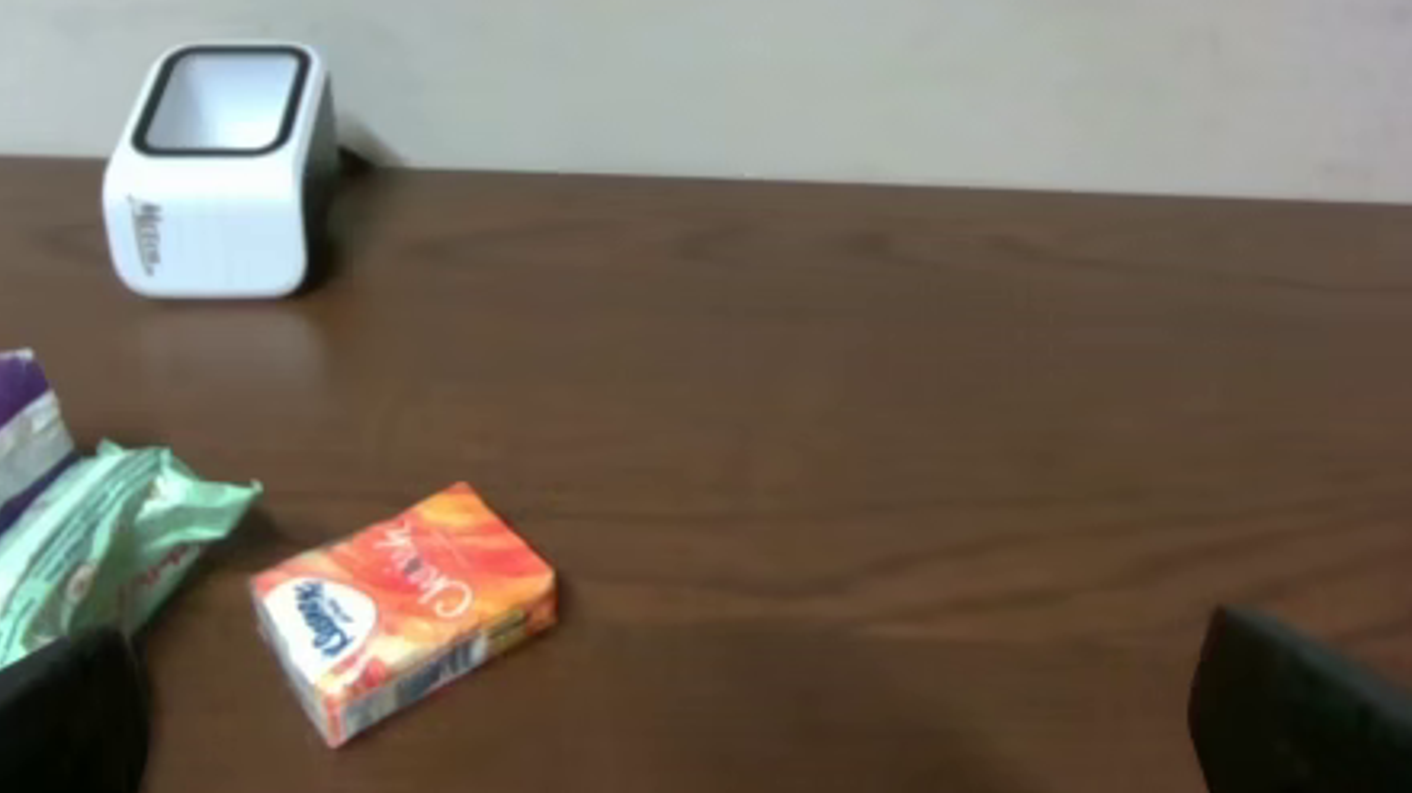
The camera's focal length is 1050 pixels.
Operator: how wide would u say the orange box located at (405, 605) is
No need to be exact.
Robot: It's about 7 centimetres across.
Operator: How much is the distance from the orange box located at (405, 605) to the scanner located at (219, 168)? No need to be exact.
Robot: I get 26 centimetres.
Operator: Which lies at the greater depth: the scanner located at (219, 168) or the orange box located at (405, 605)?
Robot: Farther: the scanner
